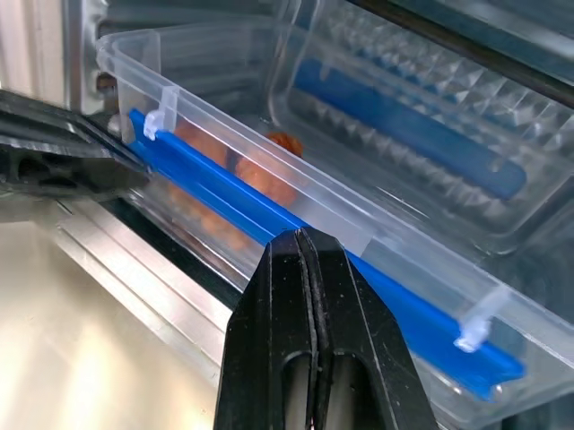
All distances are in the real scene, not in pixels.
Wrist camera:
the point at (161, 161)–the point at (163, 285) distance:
6.5cm
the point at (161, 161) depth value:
18.4cm
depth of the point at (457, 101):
34.0cm
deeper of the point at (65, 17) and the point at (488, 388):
the point at (65, 17)
